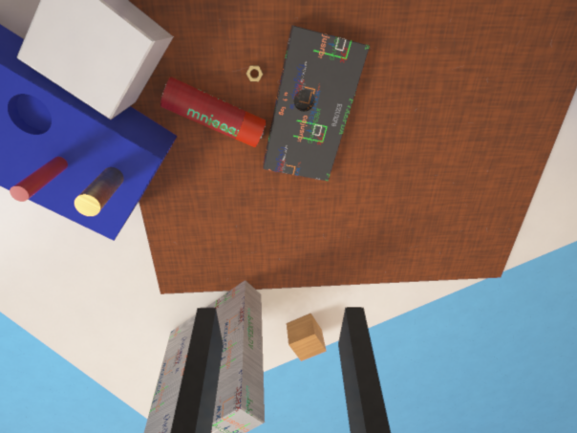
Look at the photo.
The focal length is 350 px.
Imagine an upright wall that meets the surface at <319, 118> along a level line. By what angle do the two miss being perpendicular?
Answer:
0°
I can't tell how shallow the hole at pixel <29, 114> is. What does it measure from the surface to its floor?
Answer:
0.009 metres
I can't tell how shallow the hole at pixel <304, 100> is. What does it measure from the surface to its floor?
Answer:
0.009 metres
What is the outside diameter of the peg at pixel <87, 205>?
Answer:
0.013 metres
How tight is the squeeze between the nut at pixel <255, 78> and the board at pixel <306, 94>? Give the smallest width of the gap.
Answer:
0.013 metres
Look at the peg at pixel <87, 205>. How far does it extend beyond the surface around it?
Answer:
0.041 metres
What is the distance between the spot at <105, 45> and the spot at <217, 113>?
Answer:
0.074 metres
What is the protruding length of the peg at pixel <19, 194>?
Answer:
0.044 metres
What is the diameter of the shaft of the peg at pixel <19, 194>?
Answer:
0.009 metres
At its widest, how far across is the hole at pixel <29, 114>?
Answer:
0.023 metres
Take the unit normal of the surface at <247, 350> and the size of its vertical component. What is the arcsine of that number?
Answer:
0°
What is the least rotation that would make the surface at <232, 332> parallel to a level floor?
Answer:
90°
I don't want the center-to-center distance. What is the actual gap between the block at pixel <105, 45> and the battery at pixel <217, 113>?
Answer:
0.012 metres
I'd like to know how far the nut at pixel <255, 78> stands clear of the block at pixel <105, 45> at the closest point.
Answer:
0.052 metres
